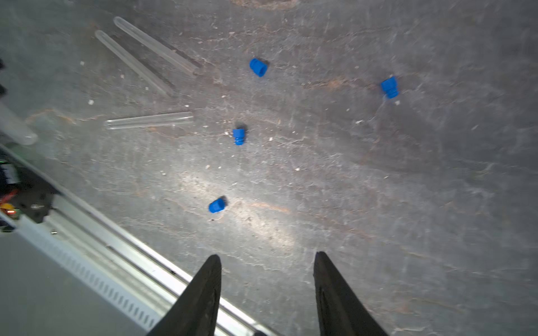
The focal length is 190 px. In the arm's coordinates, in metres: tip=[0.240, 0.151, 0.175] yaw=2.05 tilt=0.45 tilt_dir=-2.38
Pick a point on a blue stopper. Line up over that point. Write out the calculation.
Blue stopper: pixel (258, 67)
Going straight down, the gripper lands at: (281, 197)
Error right in the image ≈ -0.030 m
Error up in the image ≈ 0.160 m
Image right, in the arm's axes = (cos(yaw), sin(yaw)) = (cos(2.05), sin(2.05)) = (-0.461, 0.887)
Image up, in the arm's axes = (-sin(yaw), cos(yaw)) = (-0.887, -0.461)
Move = error right × image right + error up × image up = -0.030 × (-0.461, 0.887) + 0.160 × (-0.887, -0.461) = (-0.128, -0.100) m
Target = tip + move = (0.240, 0.151) + (-0.128, -0.100) = (0.112, 0.051) m
Length of the move = √((-0.128)² + (-0.100)²) = 0.162 m
Lined up to begin with (within 0.02 m)? 0.162 ≥ 0.02, so no
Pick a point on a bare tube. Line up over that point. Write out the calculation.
Bare tube: pixel (165, 90)
Going straight down, the gripper lands at: (281, 197)
Error right in the image ≈ -0.174 m
Error up in the image ≈ 0.143 m
Image right, in the arm's axes = (cos(yaw), sin(yaw)) = (cos(2.05), sin(2.05)) = (-0.461, 0.887)
Image up, in the arm's axes = (-sin(yaw), cos(yaw)) = (-0.887, -0.461)
Move = error right × image right + error up × image up = -0.174 × (-0.461, 0.887) + 0.143 × (-0.887, -0.461) = (-0.047, -0.220) m
Target = tip + move = (0.240, 0.151) + (-0.047, -0.220) = (0.193, -0.069) m
Length of the move = √((-0.047)² + (-0.220)²) = 0.225 m
Lined up to begin with (within 0.02 m)? 0.225 ≥ 0.02, so no
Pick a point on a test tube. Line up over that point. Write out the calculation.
Test tube: pixel (171, 119)
Going straight down, the gripper lands at: (281, 197)
Error right in the image ≈ -0.165 m
Error up in the image ≈ 0.103 m
Image right, in the arm's axes = (cos(yaw), sin(yaw)) = (cos(2.05), sin(2.05)) = (-0.461, 0.887)
Image up, in the arm's axes = (-sin(yaw), cos(yaw)) = (-0.887, -0.461)
Move = error right × image right + error up × image up = -0.165 × (-0.461, 0.887) + 0.103 × (-0.887, -0.461) = (-0.015, -0.194) m
Target = tip + move = (0.240, 0.151) + (-0.015, -0.194) = (0.225, -0.043) m
Length of the move = √((-0.015)² + (-0.194)²) = 0.195 m
Lined up to begin with (within 0.02 m)? 0.195 ≥ 0.02, so no
